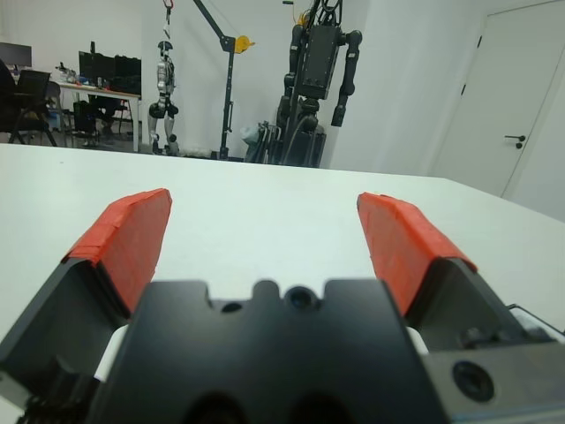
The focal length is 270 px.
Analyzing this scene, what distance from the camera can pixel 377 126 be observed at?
273.6 cm

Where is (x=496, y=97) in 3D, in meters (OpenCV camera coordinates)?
(2.042, -1.100, 2.301)

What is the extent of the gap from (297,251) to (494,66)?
10.478 feet

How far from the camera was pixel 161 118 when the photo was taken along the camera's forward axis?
2.71 metres

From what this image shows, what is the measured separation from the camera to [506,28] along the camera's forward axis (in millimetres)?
2195

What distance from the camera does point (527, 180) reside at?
2.05 metres

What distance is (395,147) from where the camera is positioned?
2.84 m

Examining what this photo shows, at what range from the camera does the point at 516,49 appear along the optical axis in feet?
6.97

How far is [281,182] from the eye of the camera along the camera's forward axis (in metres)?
0.53

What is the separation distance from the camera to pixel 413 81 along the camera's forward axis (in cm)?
259.0

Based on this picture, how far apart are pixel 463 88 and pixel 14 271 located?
357.3cm

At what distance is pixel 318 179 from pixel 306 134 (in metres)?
1.44

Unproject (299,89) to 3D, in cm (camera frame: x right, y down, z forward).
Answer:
(21.3, -82.6, 165.7)

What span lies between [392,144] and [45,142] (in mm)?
3542

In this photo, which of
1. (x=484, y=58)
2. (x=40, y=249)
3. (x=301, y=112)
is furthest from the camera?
(x=484, y=58)

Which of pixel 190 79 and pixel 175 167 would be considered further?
pixel 190 79

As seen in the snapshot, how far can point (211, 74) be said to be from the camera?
2823mm

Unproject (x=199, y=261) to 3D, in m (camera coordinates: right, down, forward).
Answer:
(-0.058, 0.035, 0.235)

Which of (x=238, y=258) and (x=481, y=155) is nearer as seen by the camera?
(x=238, y=258)

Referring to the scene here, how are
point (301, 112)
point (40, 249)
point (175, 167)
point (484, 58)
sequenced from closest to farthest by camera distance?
point (40, 249) < point (175, 167) < point (301, 112) < point (484, 58)

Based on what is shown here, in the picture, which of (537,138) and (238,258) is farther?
(537,138)

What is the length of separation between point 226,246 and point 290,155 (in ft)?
5.98

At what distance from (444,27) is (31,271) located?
3429 mm
